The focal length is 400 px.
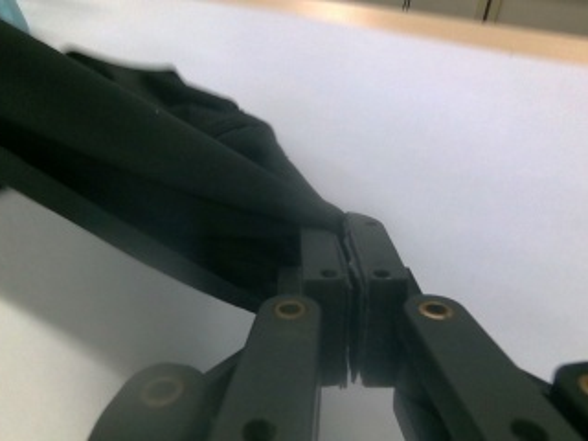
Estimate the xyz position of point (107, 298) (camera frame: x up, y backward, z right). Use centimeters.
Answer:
(-3.6, -18.7, -8.7)

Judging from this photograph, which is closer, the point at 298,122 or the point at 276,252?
the point at 276,252

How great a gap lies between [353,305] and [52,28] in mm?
467

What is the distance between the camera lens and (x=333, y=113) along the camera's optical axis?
0.273 metres

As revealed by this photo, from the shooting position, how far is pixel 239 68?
324 millimetres

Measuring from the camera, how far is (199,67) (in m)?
0.330

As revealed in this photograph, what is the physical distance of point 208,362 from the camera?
0.163 metres

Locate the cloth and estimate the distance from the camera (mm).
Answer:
[144, 157], 115 mm

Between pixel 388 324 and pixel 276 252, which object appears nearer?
pixel 388 324

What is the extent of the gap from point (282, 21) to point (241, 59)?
0.262 feet

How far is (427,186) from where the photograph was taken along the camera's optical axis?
0.219 metres

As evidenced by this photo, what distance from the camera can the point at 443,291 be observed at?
175mm

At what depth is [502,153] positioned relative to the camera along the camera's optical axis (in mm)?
233

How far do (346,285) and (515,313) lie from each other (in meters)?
0.122

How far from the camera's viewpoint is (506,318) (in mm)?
164

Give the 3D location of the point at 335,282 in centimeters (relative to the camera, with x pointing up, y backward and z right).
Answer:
(-1.2, -7.8, 0.8)

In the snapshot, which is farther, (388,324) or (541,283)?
(541,283)

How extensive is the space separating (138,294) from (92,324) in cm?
2.2
